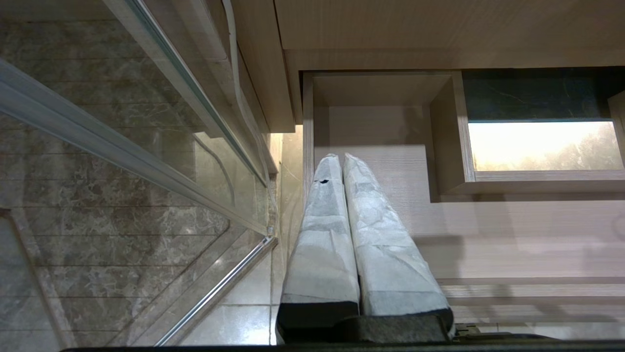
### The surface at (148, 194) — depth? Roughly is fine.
851 millimetres.

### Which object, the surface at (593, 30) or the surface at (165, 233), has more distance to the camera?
The surface at (165, 233).

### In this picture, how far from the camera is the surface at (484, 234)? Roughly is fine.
598 millimetres.

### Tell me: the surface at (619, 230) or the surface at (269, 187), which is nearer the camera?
The surface at (619, 230).

